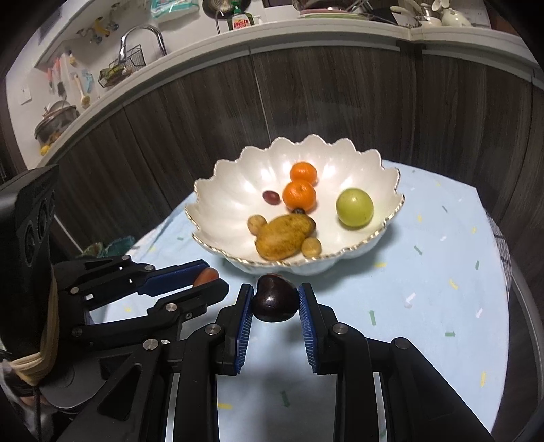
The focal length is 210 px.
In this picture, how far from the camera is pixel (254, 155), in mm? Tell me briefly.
Relative to the camera, pixel (254, 155) sits at a depth of 360 mm.
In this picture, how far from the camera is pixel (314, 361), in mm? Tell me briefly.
Relative to the camera, pixel (314, 361) sits at a depth of 69 mm.
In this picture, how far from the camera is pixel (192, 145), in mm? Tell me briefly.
Relative to the camera, pixel (192, 145) sits at a depth of 528 mm.
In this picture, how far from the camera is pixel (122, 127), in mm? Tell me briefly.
Relative to the camera, pixel (122, 127) sits at a depth of 455 mm.
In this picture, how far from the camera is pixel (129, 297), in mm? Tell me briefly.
Relative to the camera, pixel (129, 297) sits at a depth of 245 mm.
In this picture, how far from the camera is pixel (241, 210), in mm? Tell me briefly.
Relative to the camera, pixel (241, 210) sits at a depth of 326 mm.
